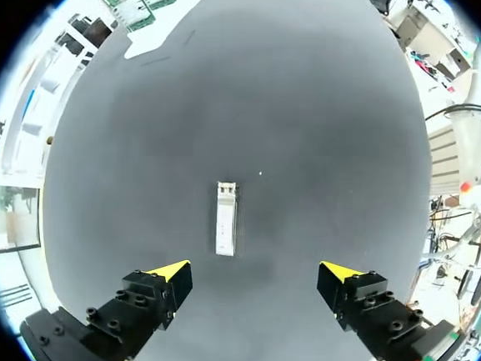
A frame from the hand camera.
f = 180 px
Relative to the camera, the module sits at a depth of 12.9 cm.
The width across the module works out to 1.5 cm.
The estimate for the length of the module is 5.6 cm.
